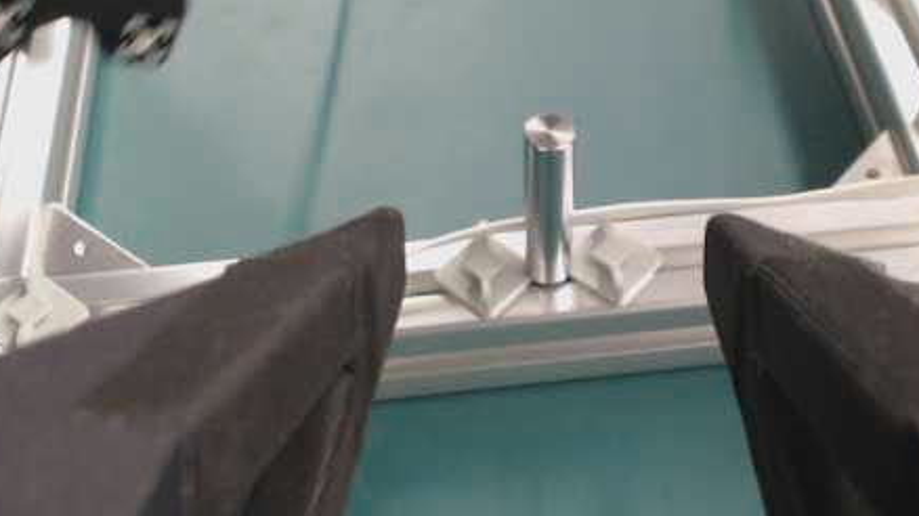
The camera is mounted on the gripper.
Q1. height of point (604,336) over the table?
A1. 0.020 m

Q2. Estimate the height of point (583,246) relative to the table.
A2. 0.035 m

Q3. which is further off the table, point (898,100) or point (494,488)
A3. point (898,100)

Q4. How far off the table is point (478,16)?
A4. 0.000 m

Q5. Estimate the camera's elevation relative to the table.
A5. 0.305 m

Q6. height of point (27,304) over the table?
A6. 0.039 m

